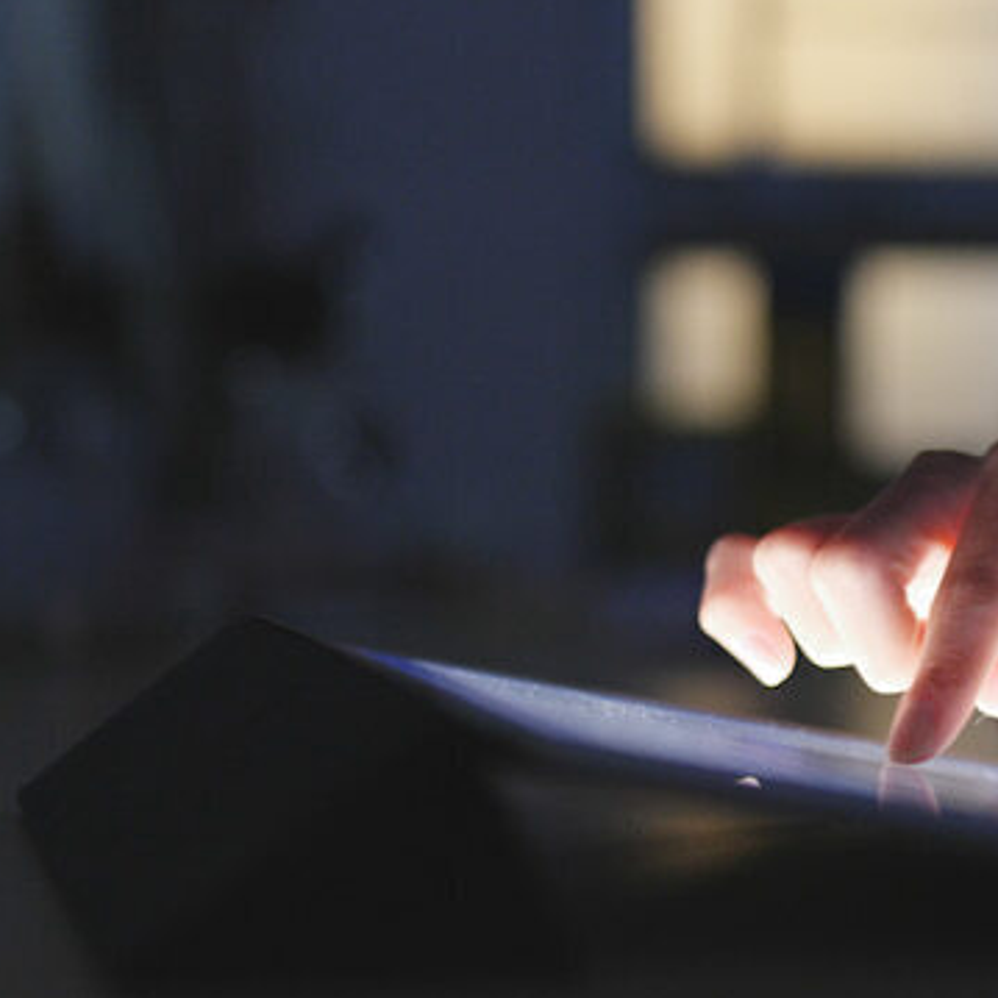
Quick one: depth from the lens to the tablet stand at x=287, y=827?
419 millimeters

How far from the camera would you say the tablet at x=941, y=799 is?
446 millimeters

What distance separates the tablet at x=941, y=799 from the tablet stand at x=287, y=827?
109 millimeters

